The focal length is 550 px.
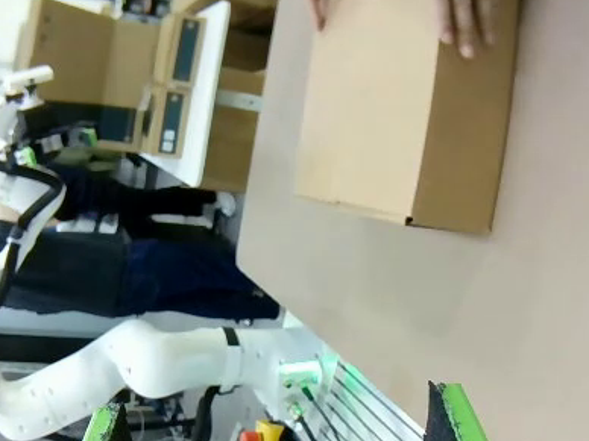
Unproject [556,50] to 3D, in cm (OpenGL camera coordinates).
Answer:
(24.5, 16.3, -46.5)

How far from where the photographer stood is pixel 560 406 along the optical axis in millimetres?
418

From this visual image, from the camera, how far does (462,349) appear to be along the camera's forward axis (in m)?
0.541

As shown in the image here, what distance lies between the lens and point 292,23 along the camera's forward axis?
1009 mm

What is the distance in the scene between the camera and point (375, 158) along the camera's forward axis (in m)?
0.538

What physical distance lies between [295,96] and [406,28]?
0.465 metres

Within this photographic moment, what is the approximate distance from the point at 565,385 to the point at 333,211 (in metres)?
0.452

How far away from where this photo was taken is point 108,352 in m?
0.920

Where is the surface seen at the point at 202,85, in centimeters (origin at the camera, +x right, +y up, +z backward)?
(-29.0, 44.1, -174.2)

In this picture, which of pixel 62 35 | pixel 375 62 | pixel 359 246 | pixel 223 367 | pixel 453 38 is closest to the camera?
pixel 453 38

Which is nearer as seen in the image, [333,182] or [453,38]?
[453,38]

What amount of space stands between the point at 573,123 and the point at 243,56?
9.088 ft

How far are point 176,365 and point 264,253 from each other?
0.862ft

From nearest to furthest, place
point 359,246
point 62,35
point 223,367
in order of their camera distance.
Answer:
point 359,246 → point 223,367 → point 62,35

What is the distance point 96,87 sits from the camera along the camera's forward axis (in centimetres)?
209.3

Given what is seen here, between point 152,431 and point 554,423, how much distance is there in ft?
11.988

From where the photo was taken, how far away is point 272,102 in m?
1.050

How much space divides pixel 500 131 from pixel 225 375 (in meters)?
0.667

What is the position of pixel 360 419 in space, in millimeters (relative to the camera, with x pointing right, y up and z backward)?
(117, -339, -904)

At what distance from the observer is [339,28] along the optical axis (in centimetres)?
63.2

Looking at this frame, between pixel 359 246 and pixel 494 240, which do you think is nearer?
pixel 494 240

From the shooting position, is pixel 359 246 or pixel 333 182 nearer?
pixel 333 182

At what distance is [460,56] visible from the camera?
47.2cm
